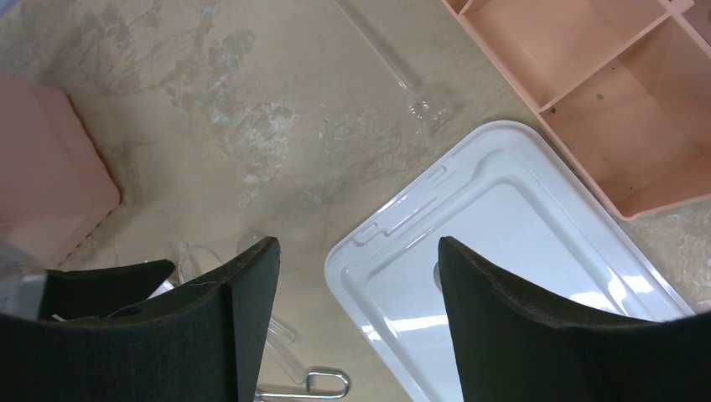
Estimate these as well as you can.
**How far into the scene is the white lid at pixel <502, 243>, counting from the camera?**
Roughly 0.265 metres.

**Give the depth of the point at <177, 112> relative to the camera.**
I'd say 0.388 metres.

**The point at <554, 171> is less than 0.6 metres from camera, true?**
Yes.

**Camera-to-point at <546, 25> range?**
The point at <546, 25> sits about 0.224 metres away.

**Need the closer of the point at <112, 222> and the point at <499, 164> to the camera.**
The point at <499, 164> is nearer.

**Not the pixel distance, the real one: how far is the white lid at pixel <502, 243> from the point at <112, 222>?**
My estimate is 0.463 metres.

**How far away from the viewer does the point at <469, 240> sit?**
Depth: 0.275 metres.

